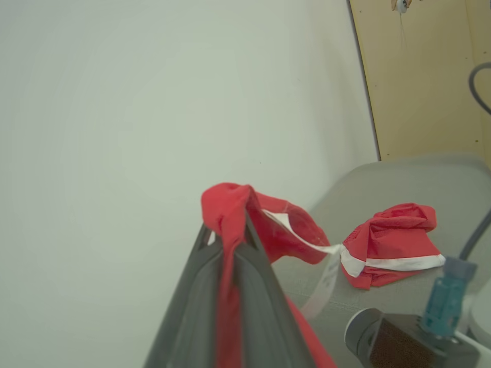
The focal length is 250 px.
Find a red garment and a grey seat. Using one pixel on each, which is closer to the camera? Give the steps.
Red garment: at (388, 251), depth: about 46.3 cm
Grey seat: at (443, 182), depth: about 78.7 cm
Compare the depths: 46.3 < 78.7
Answer: red garment
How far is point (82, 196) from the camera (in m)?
0.441
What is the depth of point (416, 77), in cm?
131.8
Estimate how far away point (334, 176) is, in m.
1.121
